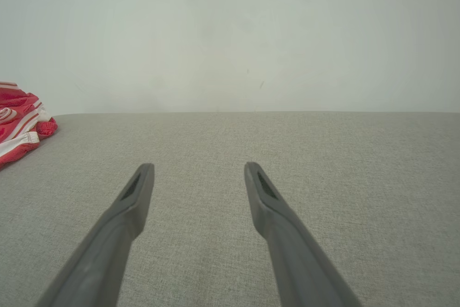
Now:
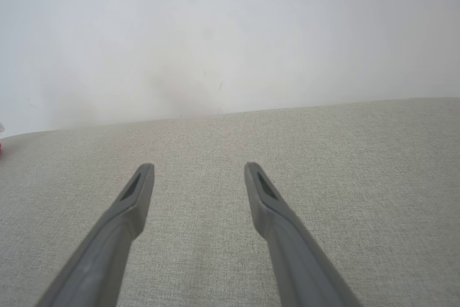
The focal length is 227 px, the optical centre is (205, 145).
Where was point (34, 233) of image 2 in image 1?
[102, 201]
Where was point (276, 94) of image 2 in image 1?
[316, 97]
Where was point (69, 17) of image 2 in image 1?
[125, 8]
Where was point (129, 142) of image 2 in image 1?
[178, 130]
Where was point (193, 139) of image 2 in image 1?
[239, 133]
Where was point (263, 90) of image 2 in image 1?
[303, 92]
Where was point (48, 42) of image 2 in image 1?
[102, 30]
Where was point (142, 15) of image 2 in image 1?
[194, 11]
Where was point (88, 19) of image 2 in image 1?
[143, 11]
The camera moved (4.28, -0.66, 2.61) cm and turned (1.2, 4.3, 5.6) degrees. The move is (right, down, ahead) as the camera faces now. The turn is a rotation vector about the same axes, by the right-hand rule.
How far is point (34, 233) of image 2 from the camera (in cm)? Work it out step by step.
In image 1: (102, 201)
Lens distortion: too large to triangulate
Estimated depth ≈ 22.7 cm
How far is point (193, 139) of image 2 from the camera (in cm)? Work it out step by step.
In image 1: (239, 133)
Lens distortion: small
With the camera's turn undone = (239, 133) rotated by (-1.2, -4.3, -5.6) degrees = (221, 135)
Shift in x = 221 - 193 = 28 px
Pixels from centre = 221 - 205 = 16 px
Depth = (focal length · move right - pixels from centre · move ahead) / shift = (227 · 4.28 - 16 · 2.61) / 28 = (971.56 - 41.76) / 28 = 929.8 / 28 = 33.2 cm
